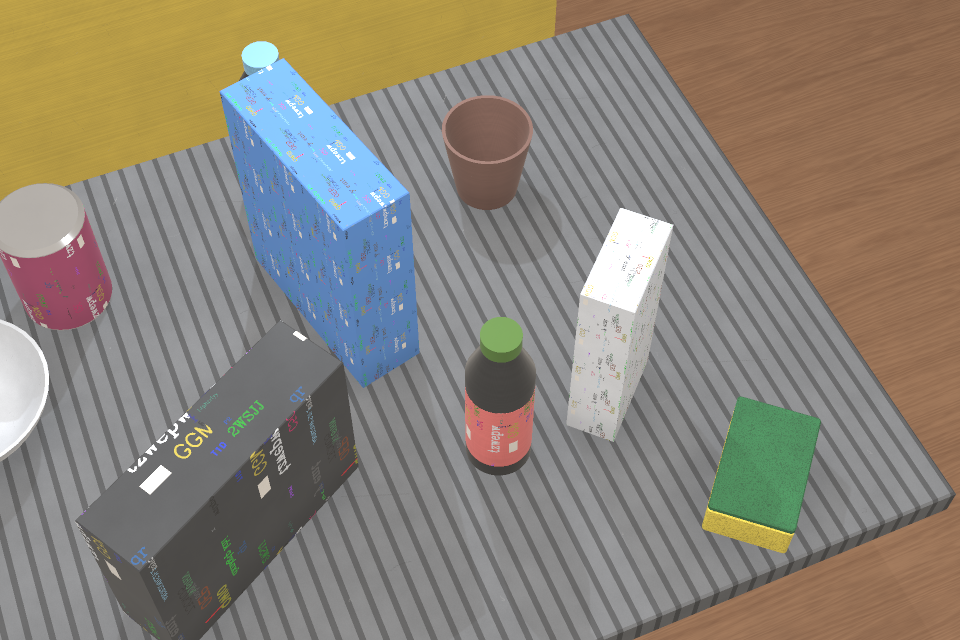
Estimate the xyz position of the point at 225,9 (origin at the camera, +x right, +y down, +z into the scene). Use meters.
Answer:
(-0.255, -0.312, 1.411)

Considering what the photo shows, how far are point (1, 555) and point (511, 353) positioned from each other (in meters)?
0.421

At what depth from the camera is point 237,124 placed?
3.438 feet

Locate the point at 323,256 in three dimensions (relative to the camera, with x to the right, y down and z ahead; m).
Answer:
(-0.116, -0.047, 1.041)

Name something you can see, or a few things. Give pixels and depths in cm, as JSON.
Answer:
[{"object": "can", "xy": [53, 256], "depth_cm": 109.1}, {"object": "bottle", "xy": [499, 399], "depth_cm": 100.5}]

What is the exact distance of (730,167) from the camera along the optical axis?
1.275 metres

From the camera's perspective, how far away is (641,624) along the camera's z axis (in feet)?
3.391

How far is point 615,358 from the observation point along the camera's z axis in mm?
1019

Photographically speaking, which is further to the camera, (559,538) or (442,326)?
(442,326)

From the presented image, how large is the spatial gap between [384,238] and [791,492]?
35.6 cm

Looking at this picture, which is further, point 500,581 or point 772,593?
point 772,593

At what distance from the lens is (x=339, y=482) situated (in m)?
1.087

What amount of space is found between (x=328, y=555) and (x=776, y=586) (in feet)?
2.946

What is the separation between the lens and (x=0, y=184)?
1474mm

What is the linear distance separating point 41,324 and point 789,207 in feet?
4.238

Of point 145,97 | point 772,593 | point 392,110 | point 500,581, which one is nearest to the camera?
point 500,581

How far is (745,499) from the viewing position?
1.043m

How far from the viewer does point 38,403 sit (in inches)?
43.54
